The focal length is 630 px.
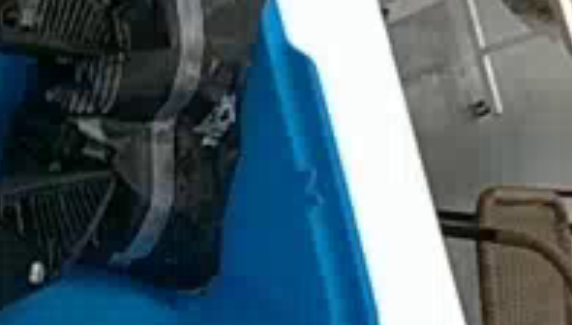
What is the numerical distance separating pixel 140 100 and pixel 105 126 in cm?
1.2

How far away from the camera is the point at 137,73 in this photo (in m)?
0.176

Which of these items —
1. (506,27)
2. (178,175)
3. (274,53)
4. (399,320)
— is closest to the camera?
(178,175)

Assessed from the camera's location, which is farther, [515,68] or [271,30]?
[515,68]

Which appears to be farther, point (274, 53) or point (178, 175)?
point (274, 53)

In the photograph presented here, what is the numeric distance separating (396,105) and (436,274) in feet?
0.364

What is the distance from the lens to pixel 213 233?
8.94 inches

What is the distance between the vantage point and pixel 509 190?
1.226m

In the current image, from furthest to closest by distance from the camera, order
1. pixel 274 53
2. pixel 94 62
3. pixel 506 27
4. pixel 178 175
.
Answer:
1. pixel 506 27
2. pixel 274 53
3. pixel 178 175
4. pixel 94 62

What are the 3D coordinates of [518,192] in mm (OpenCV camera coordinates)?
(468, 61, 1256)

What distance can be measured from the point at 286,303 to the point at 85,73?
110mm

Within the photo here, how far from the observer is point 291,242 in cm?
22.9

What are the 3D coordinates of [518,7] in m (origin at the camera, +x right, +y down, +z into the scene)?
(0.527, -0.352, 1.382)

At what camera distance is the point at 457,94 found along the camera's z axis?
2124mm

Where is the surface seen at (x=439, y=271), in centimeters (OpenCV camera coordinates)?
(9.8, 6.9, 40.5)

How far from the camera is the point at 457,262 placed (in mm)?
1922

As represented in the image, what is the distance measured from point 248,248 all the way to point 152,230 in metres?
0.048

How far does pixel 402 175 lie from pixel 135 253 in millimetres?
222

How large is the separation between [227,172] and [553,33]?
1.324 m

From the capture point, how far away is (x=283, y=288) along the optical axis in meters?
0.234

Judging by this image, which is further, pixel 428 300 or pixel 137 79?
pixel 428 300

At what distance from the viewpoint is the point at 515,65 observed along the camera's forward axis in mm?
2577

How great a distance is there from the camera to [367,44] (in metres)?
0.404
